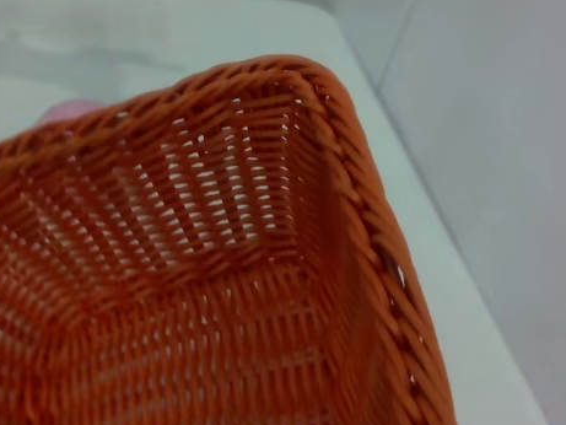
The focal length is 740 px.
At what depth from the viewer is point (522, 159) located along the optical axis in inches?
18.20

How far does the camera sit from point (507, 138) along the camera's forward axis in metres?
0.476

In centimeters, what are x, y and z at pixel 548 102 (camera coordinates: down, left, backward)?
(-6.3, -15.2, -43.9)

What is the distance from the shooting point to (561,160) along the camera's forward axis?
428mm

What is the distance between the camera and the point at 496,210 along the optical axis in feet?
1.601

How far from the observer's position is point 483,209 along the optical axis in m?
0.502

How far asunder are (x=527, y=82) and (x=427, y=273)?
13.9 centimetres

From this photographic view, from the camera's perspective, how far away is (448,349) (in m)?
0.460

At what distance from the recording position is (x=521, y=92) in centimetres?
46.3

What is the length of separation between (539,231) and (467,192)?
0.083m

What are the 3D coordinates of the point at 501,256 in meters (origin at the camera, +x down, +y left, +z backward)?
(0.028, -0.138, -0.481)

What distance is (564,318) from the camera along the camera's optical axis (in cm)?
42.3

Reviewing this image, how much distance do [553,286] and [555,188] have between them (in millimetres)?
56

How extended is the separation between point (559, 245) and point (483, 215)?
79mm
